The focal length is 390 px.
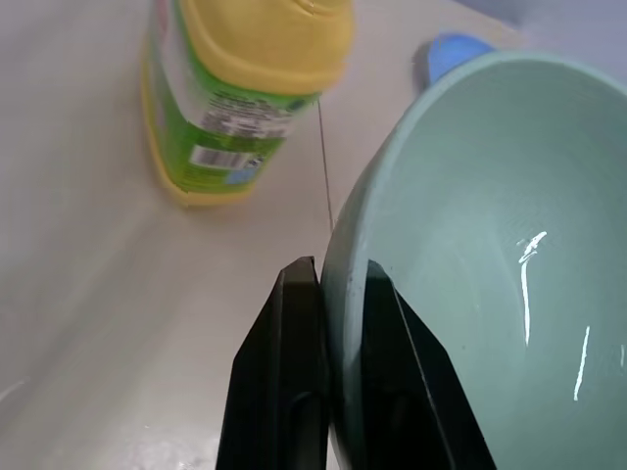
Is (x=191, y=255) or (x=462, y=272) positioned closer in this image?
(x=462, y=272)

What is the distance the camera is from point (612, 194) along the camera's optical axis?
0.137 metres

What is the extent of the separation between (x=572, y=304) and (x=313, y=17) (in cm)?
14.5

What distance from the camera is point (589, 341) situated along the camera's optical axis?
14.6 centimetres

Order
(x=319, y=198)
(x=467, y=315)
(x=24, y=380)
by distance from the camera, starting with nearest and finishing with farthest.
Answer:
(x=467, y=315)
(x=24, y=380)
(x=319, y=198)

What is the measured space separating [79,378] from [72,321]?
0.031 metres

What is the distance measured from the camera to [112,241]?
23.6cm

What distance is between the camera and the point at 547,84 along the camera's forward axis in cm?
10.6

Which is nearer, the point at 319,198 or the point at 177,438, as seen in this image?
the point at 177,438

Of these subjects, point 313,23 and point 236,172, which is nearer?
point 313,23

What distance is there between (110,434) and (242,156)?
0.551 ft

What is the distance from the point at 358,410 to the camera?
62mm

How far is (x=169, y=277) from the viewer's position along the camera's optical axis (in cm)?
24.4

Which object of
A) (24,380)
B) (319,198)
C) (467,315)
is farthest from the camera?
(319,198)

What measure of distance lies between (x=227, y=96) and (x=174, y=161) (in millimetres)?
75

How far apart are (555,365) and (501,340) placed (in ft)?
0.085

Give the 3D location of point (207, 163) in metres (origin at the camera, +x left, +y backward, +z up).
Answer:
(0.054, -0.205, 0.038)

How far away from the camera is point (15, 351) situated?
201 millimetres

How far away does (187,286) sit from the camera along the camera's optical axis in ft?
0.808

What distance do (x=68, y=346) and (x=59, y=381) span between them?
18mm

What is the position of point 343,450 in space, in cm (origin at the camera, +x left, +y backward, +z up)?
(-0.6, -6.3, -3.6)

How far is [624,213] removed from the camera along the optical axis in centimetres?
13.8

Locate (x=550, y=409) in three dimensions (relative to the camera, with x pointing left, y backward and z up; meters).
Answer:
(-0.090, -0.142, -0.065)
